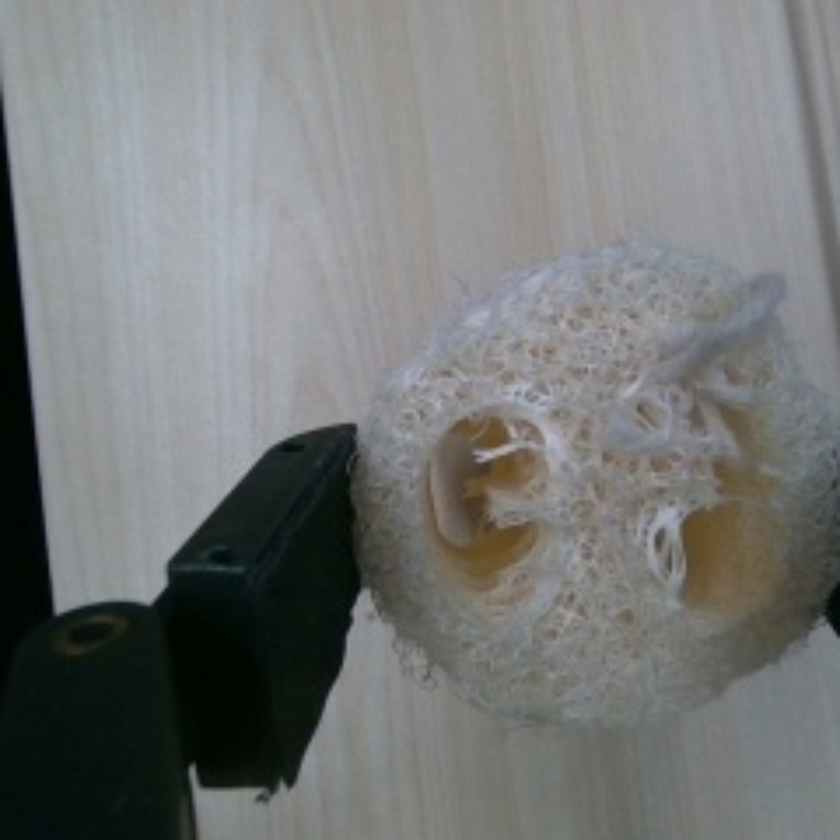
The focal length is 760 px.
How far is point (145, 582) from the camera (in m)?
0.190
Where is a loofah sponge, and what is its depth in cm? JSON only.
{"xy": [600, 467], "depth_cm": 8.3}
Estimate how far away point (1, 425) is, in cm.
29.2
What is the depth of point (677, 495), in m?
0.084
